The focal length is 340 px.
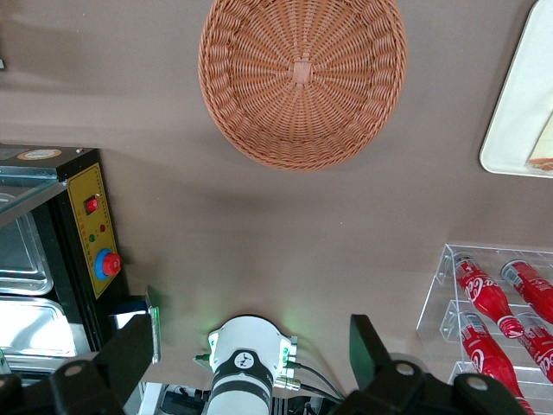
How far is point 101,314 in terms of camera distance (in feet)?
2.049

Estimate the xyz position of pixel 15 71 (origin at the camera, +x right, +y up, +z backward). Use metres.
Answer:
(-0.428, 0.229, -0.544)

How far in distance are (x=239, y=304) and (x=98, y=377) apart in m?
0.646

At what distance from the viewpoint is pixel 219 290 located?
2.353ft

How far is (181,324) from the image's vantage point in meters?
0.765

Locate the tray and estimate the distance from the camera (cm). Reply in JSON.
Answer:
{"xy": [518, 104], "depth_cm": 52.3}

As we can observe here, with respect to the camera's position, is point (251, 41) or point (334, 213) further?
point (334, 213)

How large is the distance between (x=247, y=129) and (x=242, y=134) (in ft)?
0.055

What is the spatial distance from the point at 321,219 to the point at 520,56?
1.291 ft

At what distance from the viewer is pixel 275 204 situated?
24.54 inches

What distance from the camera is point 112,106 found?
1.839 ft

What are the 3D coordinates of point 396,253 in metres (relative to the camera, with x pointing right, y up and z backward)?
(0.229, -0.082, -0.655)

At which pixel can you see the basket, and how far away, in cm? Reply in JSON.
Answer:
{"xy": [302, 78], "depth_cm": 51.4}

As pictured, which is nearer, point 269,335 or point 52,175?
point 52,175

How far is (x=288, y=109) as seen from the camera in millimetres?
535

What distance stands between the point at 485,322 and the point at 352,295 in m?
0.240

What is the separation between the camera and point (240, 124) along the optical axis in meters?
0.534

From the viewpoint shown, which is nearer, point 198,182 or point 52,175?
point 52,175

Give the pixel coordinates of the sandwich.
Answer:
(544, 150)

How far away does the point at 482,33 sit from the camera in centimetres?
48.7
